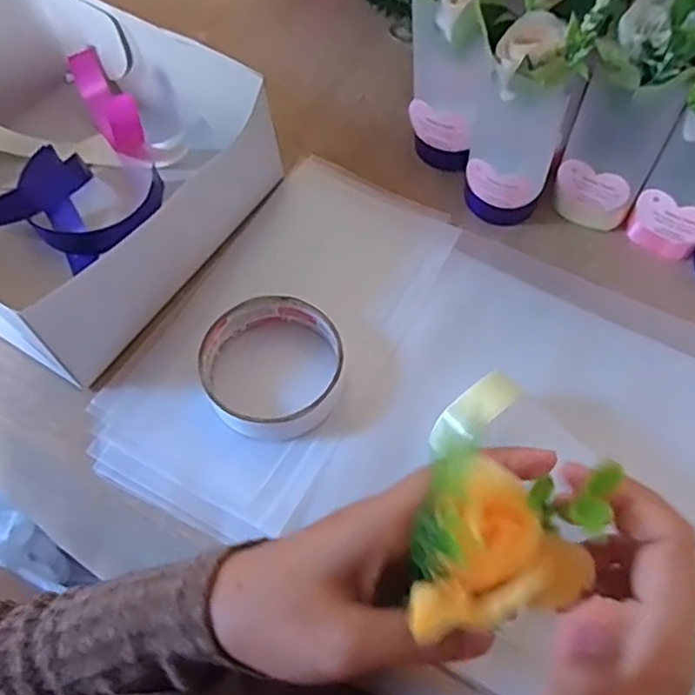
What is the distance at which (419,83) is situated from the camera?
42.8 cm

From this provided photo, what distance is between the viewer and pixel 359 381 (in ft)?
1.254

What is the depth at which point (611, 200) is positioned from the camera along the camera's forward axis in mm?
416

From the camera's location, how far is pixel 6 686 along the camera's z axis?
0.278 metres

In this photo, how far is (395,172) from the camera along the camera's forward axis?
47.1cm

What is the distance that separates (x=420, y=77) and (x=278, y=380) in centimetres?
21.4

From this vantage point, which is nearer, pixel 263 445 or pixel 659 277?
pixel 263 445

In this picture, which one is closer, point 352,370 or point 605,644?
point 605,644

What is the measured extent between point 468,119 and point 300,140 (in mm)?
121

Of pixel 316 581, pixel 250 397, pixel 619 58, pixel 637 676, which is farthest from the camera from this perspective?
pixel 250 397

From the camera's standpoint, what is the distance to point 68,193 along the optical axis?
1.465 feet

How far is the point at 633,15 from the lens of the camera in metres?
0.338

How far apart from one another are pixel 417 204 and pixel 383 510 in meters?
0.258

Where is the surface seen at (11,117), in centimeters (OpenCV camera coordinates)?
(-24.0, -16.3, 49.5)

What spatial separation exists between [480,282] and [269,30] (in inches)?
11.04

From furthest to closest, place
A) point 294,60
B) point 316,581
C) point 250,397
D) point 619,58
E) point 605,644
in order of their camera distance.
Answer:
1. point 294,60
2. point 250,397
3. point 619,58
4. point 316,581
5. point 605,644

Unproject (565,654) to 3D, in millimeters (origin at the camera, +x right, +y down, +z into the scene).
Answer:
(60, 84, 166)

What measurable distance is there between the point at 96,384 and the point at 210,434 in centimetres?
7.7

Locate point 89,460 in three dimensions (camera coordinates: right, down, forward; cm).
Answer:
(-14.2, 6.4, 36.2)

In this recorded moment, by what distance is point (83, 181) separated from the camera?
1.499ft

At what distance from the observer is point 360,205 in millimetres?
433

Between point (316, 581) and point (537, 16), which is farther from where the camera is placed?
point (537, 16)

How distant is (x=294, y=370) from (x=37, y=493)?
0.174 m
